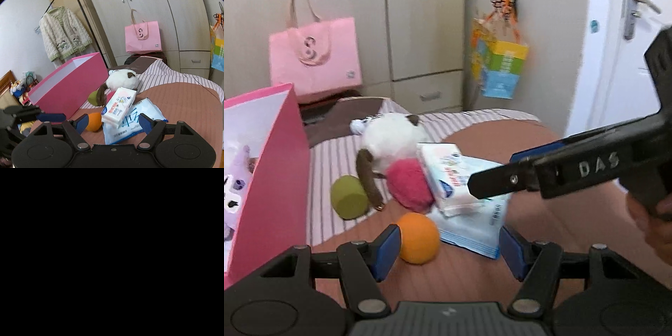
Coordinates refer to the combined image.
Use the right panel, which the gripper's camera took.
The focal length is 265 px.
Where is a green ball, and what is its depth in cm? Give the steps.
Location: (348, 198)
Endpoints: (337, 178), (357, 218)
Size in pixels = √((357 - 337)² + (218 - 178)²) = 45 px
Real size ≈ 4.4 cm
Depth = focal length · real size / size in pixels = 265 · 4.4 / 45 = 25.9 cm
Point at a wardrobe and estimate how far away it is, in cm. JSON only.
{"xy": [374, 21], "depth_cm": 86.2}
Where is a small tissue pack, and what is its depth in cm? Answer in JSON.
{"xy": [450, 176], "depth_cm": 24.0}
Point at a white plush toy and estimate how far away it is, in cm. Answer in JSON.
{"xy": [391, 138], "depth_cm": 27.9}
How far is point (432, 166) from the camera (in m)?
0.246
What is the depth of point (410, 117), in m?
0.307
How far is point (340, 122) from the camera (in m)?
0.482
